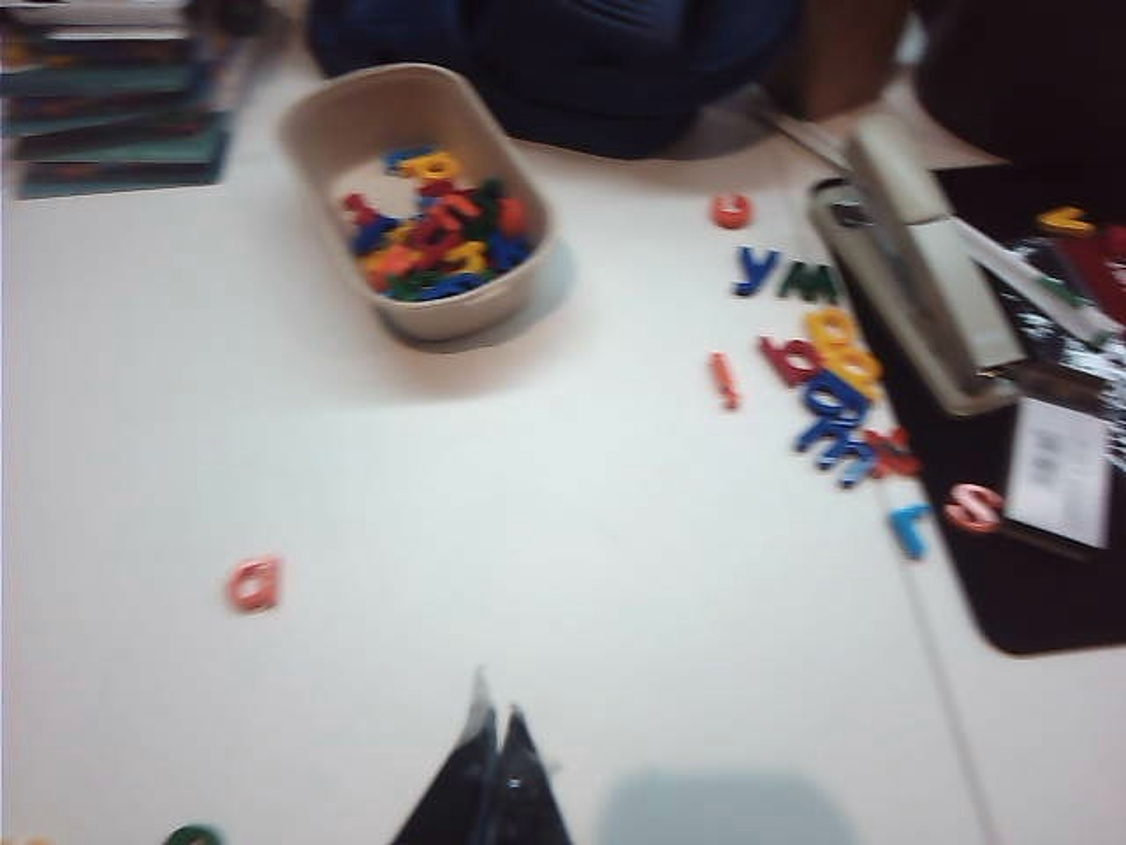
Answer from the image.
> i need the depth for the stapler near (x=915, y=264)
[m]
0.396 m.
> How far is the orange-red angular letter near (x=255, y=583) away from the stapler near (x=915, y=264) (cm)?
34.6 cm.
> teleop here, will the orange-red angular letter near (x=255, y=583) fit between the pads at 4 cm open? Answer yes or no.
Yes.
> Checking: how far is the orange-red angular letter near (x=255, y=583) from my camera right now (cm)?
35.6 cm.
